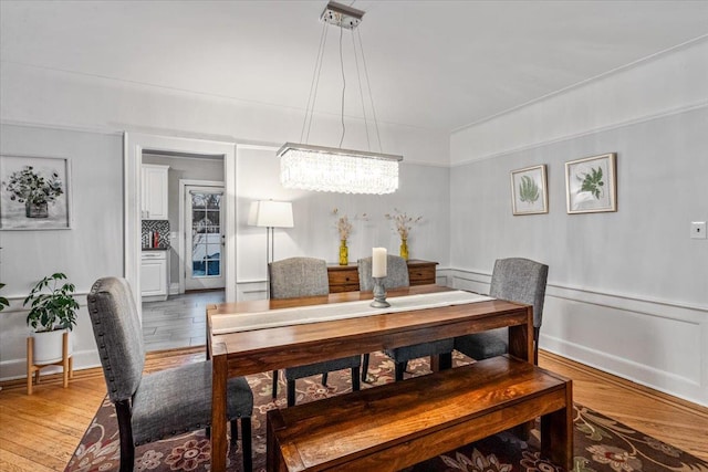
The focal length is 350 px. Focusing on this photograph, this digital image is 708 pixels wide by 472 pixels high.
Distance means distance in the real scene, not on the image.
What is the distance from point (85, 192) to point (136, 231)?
0.51 m

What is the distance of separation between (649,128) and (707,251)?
1012 millimetres

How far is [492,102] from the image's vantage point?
11.9 ft

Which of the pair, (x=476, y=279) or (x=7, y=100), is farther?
(x=476, y=279)

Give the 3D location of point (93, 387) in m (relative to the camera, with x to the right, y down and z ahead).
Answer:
(-2.09, 1.21, 2.79)

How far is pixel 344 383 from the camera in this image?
110 inches

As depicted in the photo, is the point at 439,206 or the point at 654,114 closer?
the point at 654,114

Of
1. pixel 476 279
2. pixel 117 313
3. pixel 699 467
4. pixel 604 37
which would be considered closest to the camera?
pixel 117 313

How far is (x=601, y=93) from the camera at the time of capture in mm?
3053

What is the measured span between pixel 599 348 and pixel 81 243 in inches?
184

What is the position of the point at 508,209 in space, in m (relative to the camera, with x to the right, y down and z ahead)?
(1.76, -0.30, 3.97)

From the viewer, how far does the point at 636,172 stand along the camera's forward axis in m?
2.83

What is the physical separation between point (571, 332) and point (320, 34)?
3376 mm

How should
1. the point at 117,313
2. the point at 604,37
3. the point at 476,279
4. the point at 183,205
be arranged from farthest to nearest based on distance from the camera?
the point at 183,205, the point at 476,279, the point at 604,37, the point at 117,313

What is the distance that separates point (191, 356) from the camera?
11.2ft

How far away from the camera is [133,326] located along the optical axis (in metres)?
1.72

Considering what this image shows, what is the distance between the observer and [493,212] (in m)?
4.15

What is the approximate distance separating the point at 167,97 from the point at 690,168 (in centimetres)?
438

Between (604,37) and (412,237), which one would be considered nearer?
(604,37)

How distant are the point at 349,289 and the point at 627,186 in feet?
8.65

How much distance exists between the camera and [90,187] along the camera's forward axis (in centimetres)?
311

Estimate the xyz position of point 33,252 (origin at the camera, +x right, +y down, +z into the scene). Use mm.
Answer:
(-2709, 140, 2947)

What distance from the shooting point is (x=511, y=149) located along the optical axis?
154 inches
